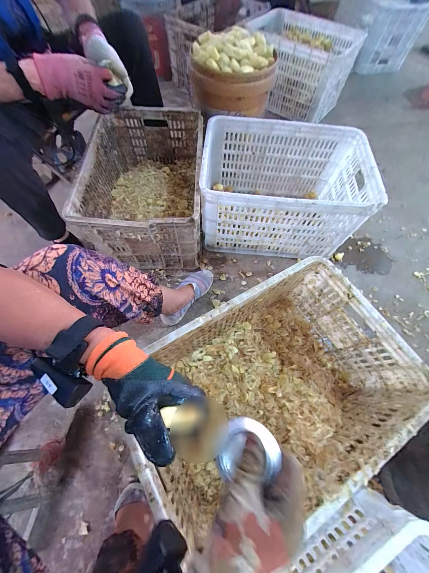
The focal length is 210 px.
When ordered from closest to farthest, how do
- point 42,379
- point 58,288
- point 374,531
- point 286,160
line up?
point 42,379
point 58,288
point 374,531
point 286,160

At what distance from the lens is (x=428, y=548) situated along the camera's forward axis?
1.093 ft

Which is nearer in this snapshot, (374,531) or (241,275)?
(374,531)

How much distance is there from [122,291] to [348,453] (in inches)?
19.72

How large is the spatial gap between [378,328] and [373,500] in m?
0.312

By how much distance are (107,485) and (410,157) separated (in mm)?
1895

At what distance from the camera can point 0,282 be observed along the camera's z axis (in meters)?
0.247

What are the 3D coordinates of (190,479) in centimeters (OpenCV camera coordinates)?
(-5.6, 44.1, 48.9)

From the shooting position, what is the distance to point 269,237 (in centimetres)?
74.4

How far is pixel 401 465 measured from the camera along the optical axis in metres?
0.477

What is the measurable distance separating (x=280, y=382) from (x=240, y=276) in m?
0.373

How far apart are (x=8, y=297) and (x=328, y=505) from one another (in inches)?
20.34

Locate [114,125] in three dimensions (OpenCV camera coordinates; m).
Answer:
(-0.365, -0.584, 0.777)

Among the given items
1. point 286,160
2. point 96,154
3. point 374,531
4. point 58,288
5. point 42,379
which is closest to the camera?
point 42,379

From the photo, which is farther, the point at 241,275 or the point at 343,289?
the point at 241,275

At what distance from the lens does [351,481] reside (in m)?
0.334

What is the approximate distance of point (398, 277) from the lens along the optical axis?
2.659 ft

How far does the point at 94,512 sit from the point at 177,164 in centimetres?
114.0

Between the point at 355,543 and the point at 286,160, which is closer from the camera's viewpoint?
the point at 355,543

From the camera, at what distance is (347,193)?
75.8 centimetres

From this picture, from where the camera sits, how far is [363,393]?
542 mm

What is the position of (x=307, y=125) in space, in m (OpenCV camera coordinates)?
(0.320, -0.551, 0.733)

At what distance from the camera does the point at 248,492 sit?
7.25 inches
